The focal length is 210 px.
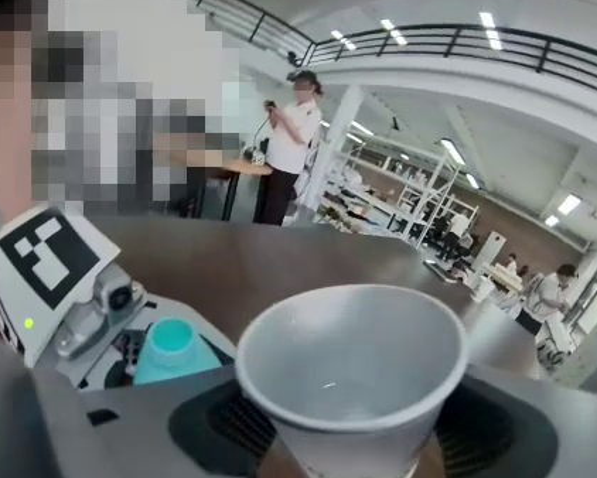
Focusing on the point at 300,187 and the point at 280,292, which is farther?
the point at 300,187

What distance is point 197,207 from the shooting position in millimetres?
1771

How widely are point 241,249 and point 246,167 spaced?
51.25 inches

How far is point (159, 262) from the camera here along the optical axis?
363 millimetres

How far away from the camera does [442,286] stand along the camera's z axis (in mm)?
628

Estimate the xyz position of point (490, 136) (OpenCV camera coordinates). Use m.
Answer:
(3.191, -1.932, 2.588)

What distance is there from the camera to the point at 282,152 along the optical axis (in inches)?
73.70

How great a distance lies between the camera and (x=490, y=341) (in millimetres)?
381

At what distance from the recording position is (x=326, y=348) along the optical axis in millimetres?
71

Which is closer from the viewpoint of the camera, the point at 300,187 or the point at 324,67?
the point at 300,187

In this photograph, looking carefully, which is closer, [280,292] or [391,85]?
[280,292]

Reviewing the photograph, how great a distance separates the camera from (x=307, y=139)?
1850 mm

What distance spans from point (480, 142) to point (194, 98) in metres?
5.017

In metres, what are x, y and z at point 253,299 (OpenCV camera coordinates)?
(-0.076, 0.098, 0.354)

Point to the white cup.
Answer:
(350, 378)

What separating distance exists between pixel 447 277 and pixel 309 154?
1703 mm

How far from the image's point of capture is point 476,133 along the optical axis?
9.324 ft

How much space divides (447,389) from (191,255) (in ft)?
1.454
